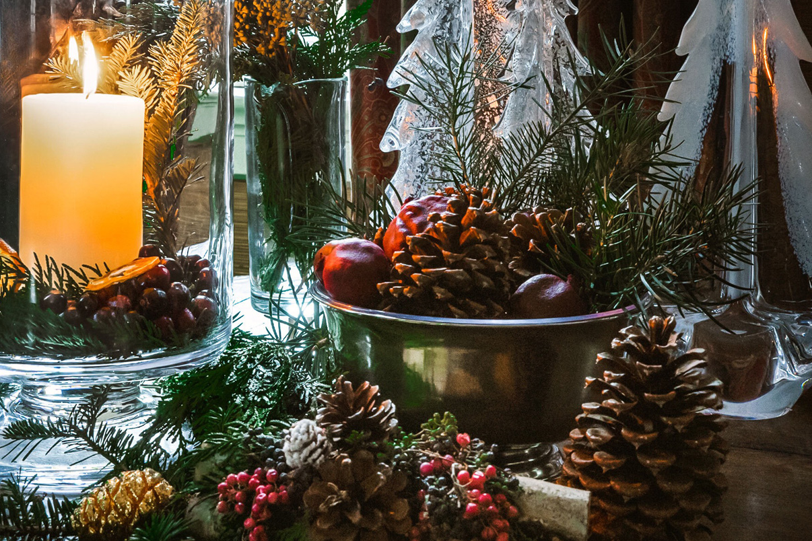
For the white pillar candle seen at 81,175, the width is 7 centimetres.
The estimated distance from the silver metal bowl seen at 477,366 to the white pillar candle seen at 81,175 is 27 centimetres.
